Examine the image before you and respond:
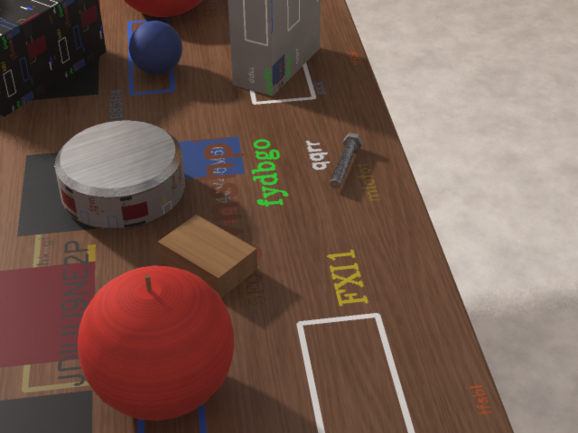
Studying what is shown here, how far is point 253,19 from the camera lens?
73.5 centimetres

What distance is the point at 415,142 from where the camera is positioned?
194.8cm

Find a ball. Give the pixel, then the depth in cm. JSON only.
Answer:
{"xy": [155, 47], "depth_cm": 76.8}

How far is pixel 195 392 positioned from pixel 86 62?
401 mm

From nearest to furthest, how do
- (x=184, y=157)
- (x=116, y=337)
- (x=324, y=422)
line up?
(x=116, y=337) < (x=324, y=422) < (x=184, y=157)

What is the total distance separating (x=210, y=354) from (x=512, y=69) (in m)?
1.792

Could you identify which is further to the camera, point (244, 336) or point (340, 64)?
point (340, 64)

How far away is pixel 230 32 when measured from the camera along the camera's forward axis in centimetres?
75.2

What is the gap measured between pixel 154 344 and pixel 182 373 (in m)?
0.021

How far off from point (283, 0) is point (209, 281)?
250 millimetres

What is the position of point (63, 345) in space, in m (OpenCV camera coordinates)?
(-0.131, 0.075, 0.571)

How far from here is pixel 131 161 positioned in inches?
25.54

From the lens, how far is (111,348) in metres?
0.484

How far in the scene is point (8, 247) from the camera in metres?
0.637

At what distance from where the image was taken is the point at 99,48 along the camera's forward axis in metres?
0.818

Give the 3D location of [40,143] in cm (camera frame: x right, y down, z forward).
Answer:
(-18.5, -5.4, 72.6)

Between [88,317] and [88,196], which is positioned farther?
[88,196]

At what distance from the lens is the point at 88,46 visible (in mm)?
804

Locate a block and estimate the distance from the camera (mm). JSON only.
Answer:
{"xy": [209, 253], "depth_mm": 604}
